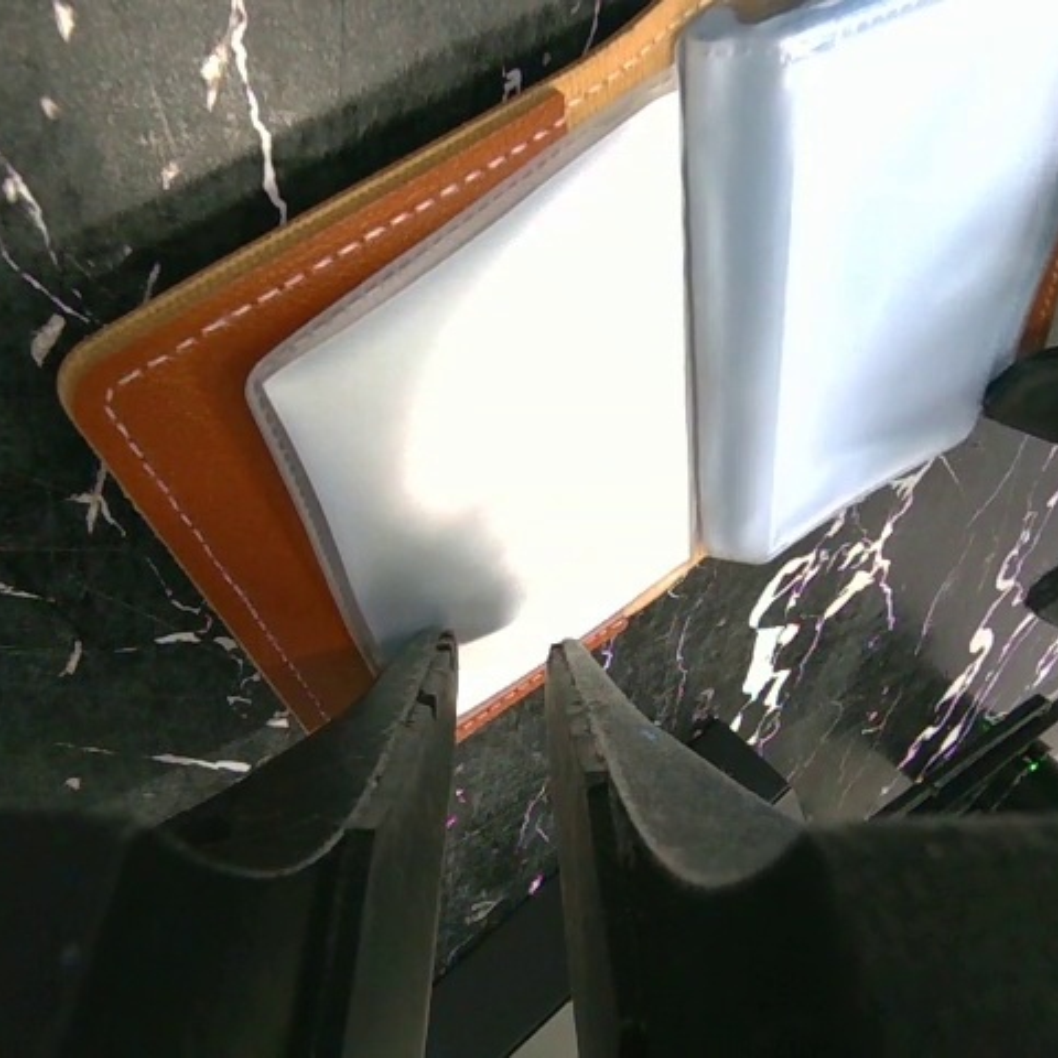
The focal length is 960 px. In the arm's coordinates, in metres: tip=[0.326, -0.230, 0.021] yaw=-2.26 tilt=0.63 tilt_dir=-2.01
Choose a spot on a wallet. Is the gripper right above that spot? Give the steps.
Wallet: at (503, 395)
Where the gripper would land: (488, 643)
Error right in the picture ≈ 0.000 m
Error up in the picture ≈ 0.048 m
Picture right, in the arm's axes = (cos(yaw), sin(yaw)) = (cos(-2.26), sin(-2.26)) = (-0.636, -0.772)
Picture up, in the arm's axes = (-sin(yaw), cos(yaw)) = (0.772, -0.636)
Move = error right · picture right + error up · picture up = 0.000 · (-0.636, -0.772) + 0.048 · (0.772, -0.636) = (0.037, -0.031) m
Goal = tip + move = (0.326, -0.230) + (0.037, -0.031) = (0.363, -0.261) m
Distance to move = √(0.037² + (-0.031)²) = 0.048 m
Lined up (within 0.02 m)? 0.048 ≥ 0.02, so no
